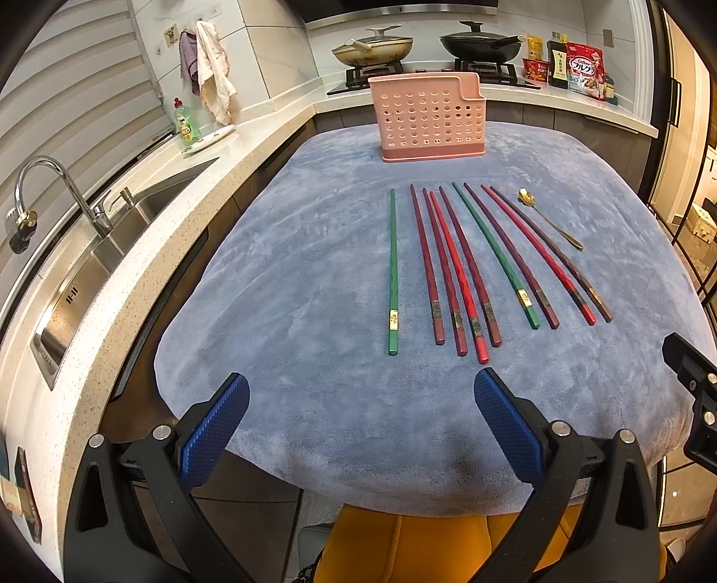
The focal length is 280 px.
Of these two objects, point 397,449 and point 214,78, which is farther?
point 214,78

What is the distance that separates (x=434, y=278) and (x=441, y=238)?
58 millimetres

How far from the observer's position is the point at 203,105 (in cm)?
73.3

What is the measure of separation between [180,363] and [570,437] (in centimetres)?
31.4

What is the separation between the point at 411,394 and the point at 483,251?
16.6 centimetres

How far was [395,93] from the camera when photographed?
0.336m

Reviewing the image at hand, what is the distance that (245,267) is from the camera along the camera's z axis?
0.317m

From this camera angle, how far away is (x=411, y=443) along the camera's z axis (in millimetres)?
167

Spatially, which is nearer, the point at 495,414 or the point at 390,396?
the point at 495,414

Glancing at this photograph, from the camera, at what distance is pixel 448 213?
12.36 inches

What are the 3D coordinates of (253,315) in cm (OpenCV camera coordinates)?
(-10.8, 2.5, 26.6)

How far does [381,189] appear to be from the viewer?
14.66 inches

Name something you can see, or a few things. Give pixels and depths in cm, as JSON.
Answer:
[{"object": "desk", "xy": [278, 287], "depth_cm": 28.4}]

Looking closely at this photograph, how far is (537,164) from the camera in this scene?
14.52 inches

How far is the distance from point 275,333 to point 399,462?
6.20 inches

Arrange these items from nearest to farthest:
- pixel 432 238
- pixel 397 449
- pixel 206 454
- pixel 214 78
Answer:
1. pixel 206 454
2. pixel 397 449
3. pixel 432 238
4. pixel 214 78

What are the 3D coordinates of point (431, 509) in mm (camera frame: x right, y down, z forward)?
(50, 151, 142)

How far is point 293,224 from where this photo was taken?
355 millimetres
